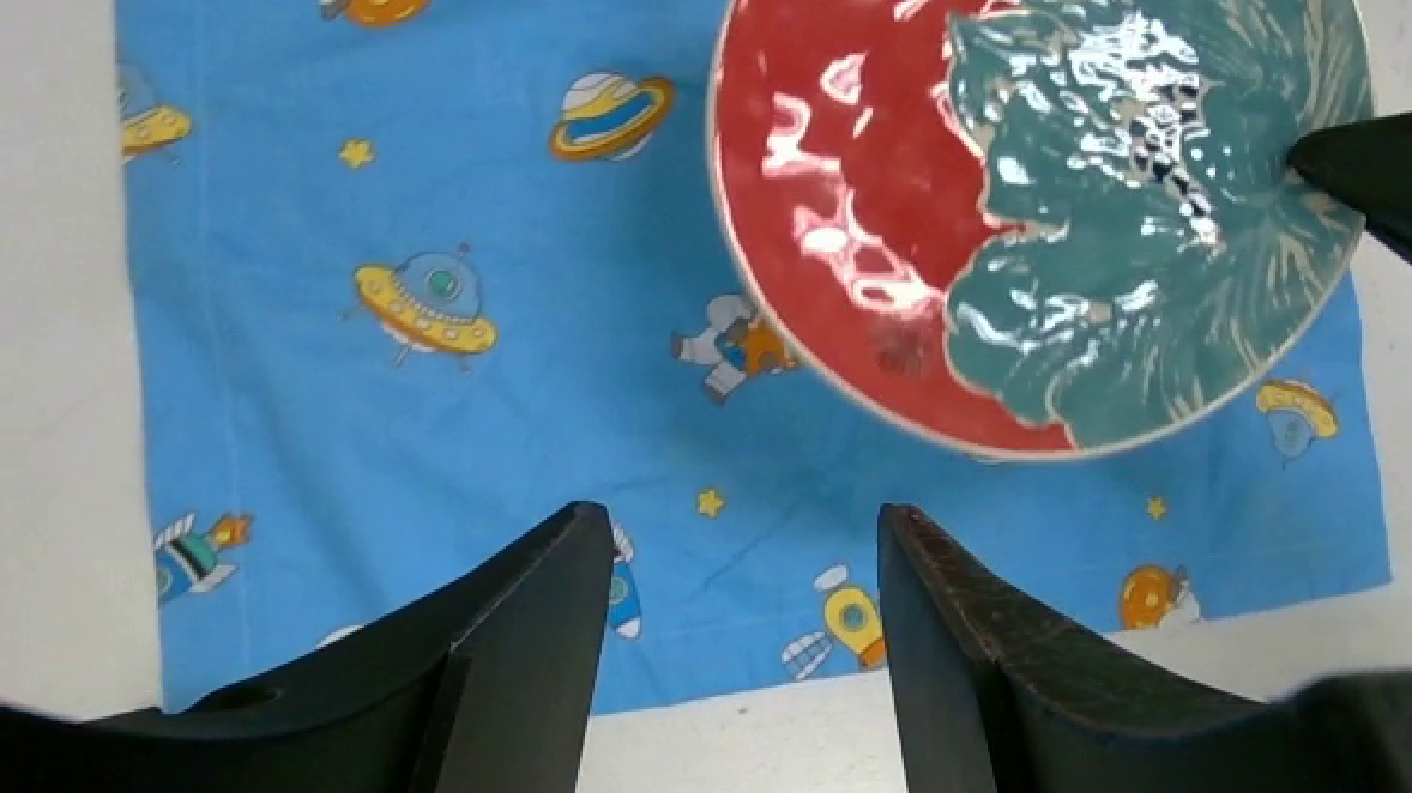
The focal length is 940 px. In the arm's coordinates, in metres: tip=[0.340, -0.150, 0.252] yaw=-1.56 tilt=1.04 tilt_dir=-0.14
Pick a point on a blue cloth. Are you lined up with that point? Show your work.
Blue cloth: at (439, 298)
Spot straight below the gripper: (612, 537)
Error right in the image ≈ -0.069 m
Error up in the image ≈ 0.093 m
Image right, in the arm's axes = (cos(yaw), sin(yaw)) = (cos(-1.56), sin(-1.56)) = (0.011, -1.000)
Image up, in the arm's axes = (-sin(yaw), cos(yaw)) = (1.000, 0.011)
Move = error right × image right + error up × image up = -0.069 × (0.011, -1.000) + 0.093 × (1.000, 0.011) = (0.092, 0.070) m
Goal = tip + move = (0.340, -0.150) + (0.092, 0.070) = (0.432, -0.080) m
Length of the move = √(0.092² + 0.070²) = 0.116 m
Lined up (within 0.02 m)? 0.116 ≥ 0.02, so no
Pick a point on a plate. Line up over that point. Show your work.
Plate: at (1024, 68)
Spot straight below the gripper: (612, 537)
Error right in the image ≈ 0.115 m
Error up in the image ≈ 0.146 m
Image right, in the arm's axes = (cos(yaw), sin(yaw)) = (cos(-1.56), sin(-1.56)) = (0.011, -1.000)
Image up, in the arm's axes = (-sin(yaw), cos(yaw)) = (1.000, 0.011)
Move = error right × image right + error up × image up = 0.115 × (0.011, -1.000) + 0.146 × (1.000, 0.011) = (0.147, -0.113) m
Goal = tip + move = (0.340, -0.150) + (0.147, -0.113) = (0.487, -0.263) m
Length of the move = √(0.147² + (-0.113)²) = 0.185 m
Lined up before the move (within 0.02 m)? 0.185 ≥ 0.02, so no
